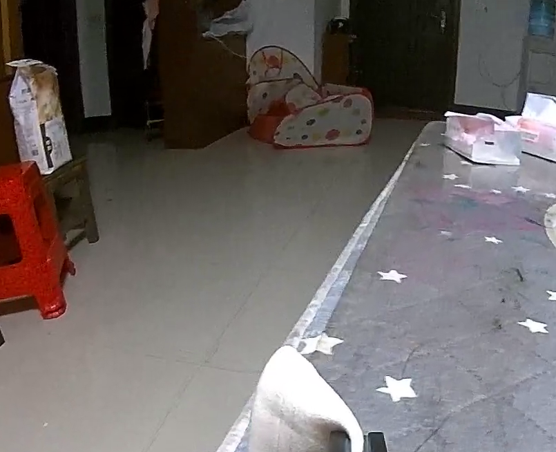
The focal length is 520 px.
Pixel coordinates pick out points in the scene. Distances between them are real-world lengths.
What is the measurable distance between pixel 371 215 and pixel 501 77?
4.541 m

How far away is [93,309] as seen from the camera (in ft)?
5.663

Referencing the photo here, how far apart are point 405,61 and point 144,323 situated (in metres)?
3.889

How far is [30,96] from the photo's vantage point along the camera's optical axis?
5.836 feet

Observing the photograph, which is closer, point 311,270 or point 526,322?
point 526,322

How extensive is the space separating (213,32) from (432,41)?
207.1 centimetres

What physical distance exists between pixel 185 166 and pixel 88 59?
7.158ft

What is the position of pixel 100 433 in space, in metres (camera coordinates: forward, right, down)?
(1.159, -0.462, 0.496)

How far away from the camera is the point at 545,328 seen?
0.325 m

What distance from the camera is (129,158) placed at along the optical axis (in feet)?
12.042

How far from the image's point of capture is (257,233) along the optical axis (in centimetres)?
223.4

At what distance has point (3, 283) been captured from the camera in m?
1.611

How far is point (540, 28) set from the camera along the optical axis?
406.2 centimetres

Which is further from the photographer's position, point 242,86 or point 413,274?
point 242,86

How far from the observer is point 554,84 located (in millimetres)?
4159

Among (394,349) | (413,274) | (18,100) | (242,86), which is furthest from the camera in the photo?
(242,86)

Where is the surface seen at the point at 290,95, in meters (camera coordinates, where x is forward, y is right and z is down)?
(3.934, 0.075, -1.027)
